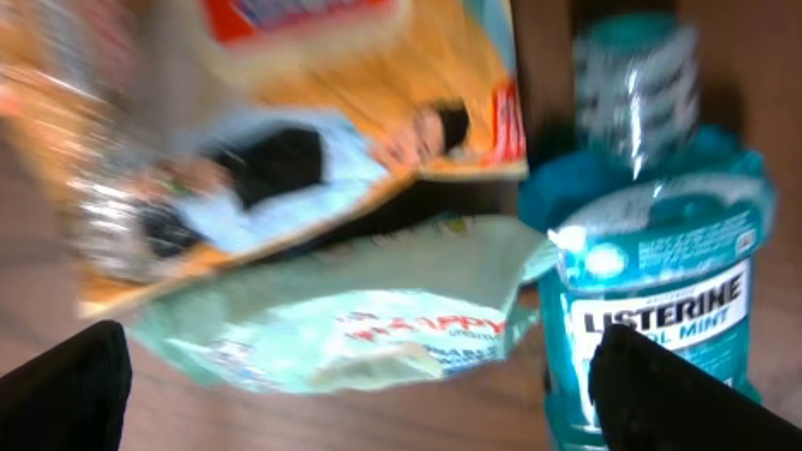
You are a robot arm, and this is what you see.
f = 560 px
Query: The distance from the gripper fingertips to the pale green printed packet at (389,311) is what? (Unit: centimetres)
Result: Something like 5.3 cm.
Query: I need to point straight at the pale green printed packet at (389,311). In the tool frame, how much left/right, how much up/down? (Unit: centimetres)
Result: The gripper should go 1.0 cm to the right and 2.8 cm down.
